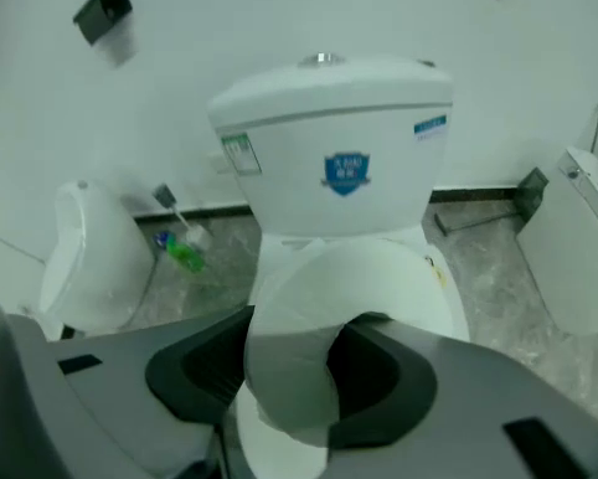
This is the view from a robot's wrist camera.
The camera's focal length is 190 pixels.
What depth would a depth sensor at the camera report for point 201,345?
around 0.057 metres
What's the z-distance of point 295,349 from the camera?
around 0.074 metres
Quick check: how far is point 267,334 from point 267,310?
around 0.010 metres
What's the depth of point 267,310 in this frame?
around 0.072 metres
